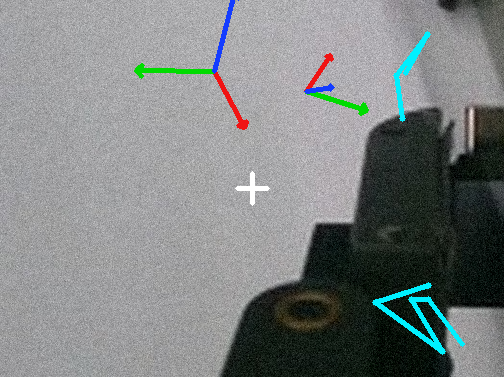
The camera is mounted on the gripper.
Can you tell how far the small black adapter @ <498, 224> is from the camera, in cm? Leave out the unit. 8.9
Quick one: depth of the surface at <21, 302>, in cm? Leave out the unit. 20.4
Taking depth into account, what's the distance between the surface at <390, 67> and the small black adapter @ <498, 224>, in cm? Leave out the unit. 12.5
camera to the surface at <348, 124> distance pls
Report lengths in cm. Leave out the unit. 20.6
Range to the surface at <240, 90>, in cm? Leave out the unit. 21.3
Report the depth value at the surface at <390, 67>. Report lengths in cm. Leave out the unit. 20.9
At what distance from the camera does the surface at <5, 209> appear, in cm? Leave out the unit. 21.2
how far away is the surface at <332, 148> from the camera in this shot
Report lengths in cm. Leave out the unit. 20.4
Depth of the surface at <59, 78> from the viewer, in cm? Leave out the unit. 22.1
